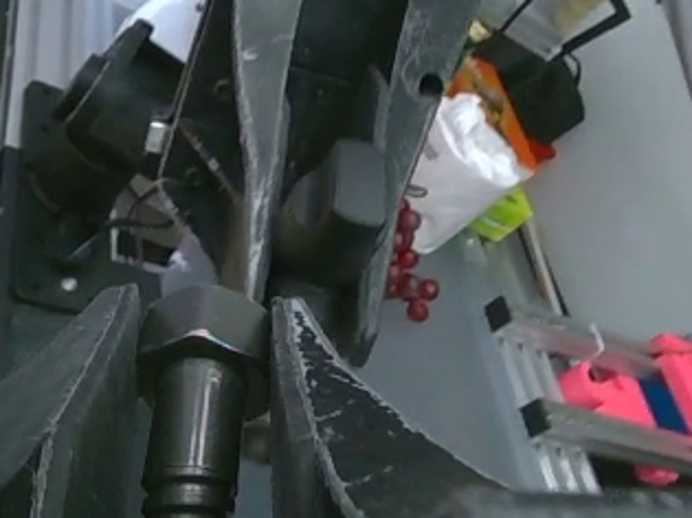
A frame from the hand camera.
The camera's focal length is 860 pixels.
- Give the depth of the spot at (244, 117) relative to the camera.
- approximately 8.8 inches
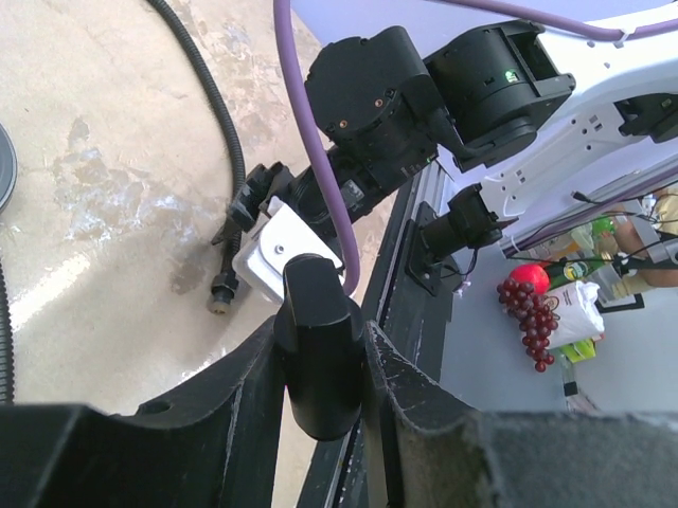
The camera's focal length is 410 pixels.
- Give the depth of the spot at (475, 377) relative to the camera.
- approximately 24.3 inches
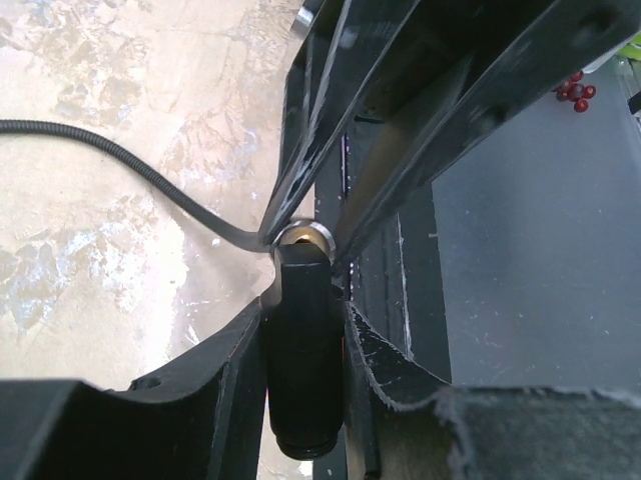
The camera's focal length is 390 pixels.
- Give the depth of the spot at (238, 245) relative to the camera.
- approximately 16.6 inches
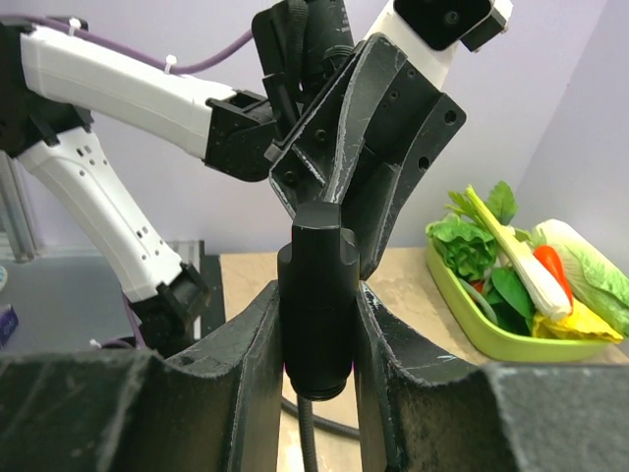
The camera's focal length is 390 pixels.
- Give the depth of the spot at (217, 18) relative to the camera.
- approximately 22.9 inches
